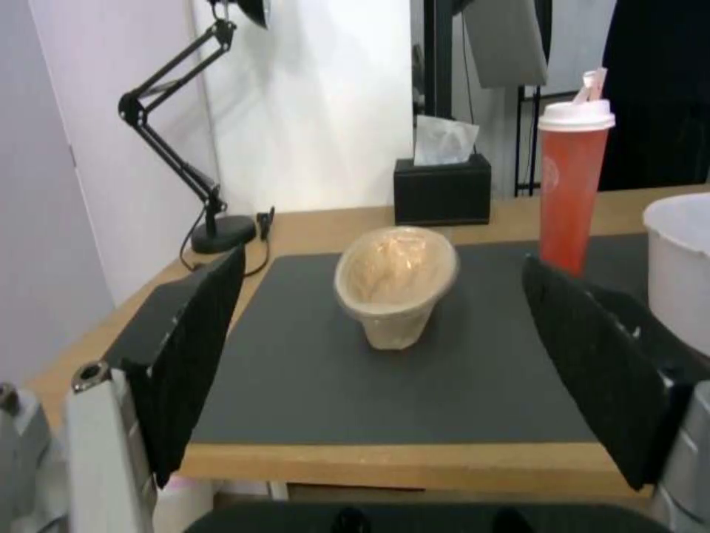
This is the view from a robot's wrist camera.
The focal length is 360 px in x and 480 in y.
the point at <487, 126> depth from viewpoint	293.9 centimeters.
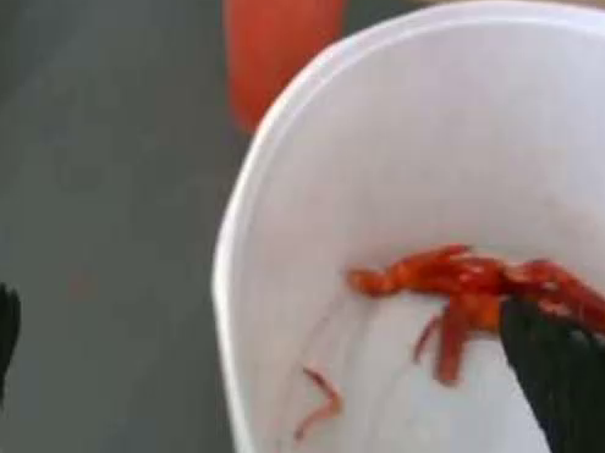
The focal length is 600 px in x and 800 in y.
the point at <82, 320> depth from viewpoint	26.1 centimeters.
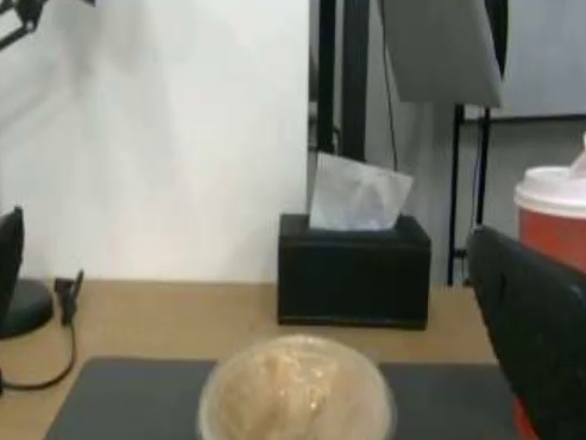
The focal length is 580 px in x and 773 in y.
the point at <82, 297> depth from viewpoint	87.1 centimeters.
